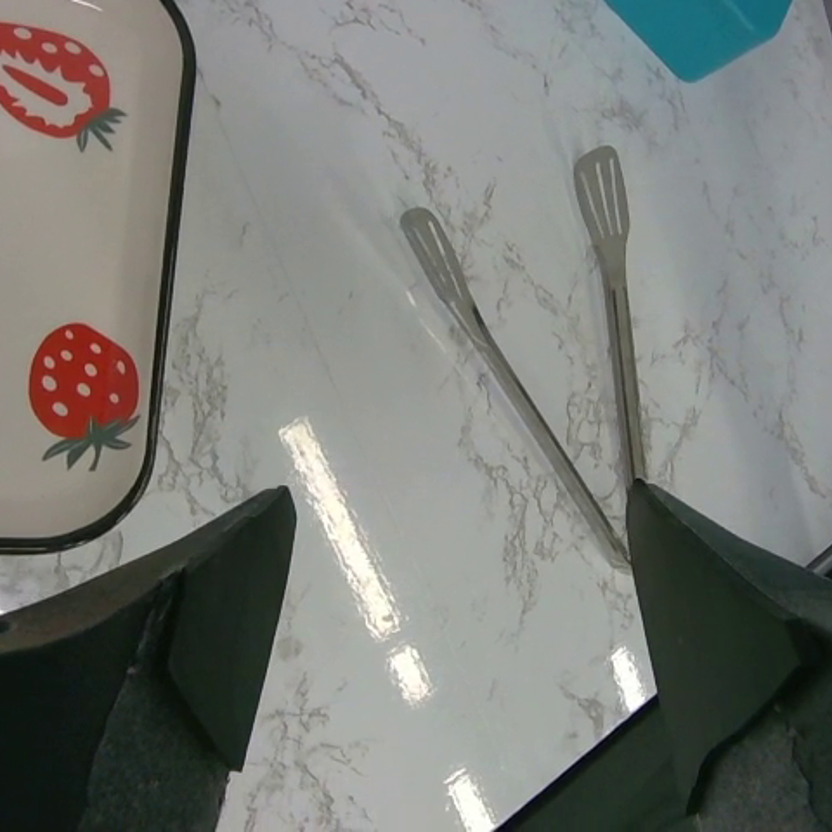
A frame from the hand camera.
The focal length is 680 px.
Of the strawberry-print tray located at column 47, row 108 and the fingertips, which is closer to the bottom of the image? the fingertips
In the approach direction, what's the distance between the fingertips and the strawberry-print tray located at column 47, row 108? 21.4 centimeters
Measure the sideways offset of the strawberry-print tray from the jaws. left: 18.2 centimeters
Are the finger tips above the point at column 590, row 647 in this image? yes
